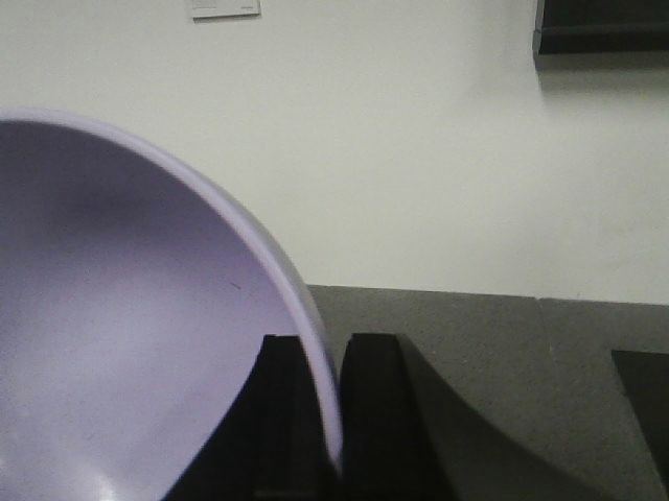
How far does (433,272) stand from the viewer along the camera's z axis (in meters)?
0.695

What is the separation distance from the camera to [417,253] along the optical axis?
2.258 ft

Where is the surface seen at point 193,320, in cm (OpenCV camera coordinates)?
(-4.2, 2.6, 15.6)

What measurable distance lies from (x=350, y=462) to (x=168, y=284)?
9.8 centimetres

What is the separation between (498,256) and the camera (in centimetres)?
66.3

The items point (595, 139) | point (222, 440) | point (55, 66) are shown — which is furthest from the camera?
point (55, 66)

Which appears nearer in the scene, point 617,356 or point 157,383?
point 157,383

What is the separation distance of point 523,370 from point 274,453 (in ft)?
1.739

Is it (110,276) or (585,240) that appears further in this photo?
(585,240)

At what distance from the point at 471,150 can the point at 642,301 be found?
0.283 meters

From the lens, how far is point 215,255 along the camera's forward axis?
143mm

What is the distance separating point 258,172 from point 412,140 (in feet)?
0.682

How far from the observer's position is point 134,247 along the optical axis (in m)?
0.153

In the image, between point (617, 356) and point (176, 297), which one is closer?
point (176, 297)

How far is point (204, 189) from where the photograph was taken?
0.321 ft

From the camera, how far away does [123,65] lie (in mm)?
675

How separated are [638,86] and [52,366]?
1.945ft

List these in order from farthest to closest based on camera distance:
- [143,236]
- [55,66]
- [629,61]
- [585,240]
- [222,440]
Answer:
[55,66] > [585,240] > [629,61] > [143,236] > [222,440]

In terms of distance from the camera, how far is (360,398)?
0.089 metres

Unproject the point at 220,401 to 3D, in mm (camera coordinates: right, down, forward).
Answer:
(-33, 49, 152)

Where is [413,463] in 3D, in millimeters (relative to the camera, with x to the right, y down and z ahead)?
(11, 33, 74)

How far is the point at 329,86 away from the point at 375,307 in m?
0.286

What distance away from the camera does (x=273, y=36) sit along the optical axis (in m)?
0.616
